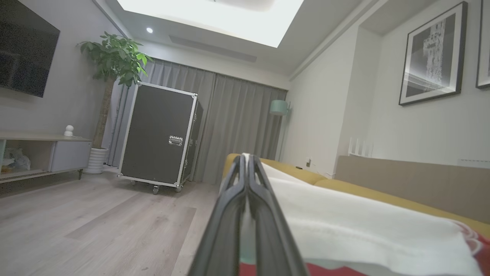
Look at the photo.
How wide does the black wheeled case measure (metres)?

0.72 m.

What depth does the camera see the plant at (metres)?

2.40 m.

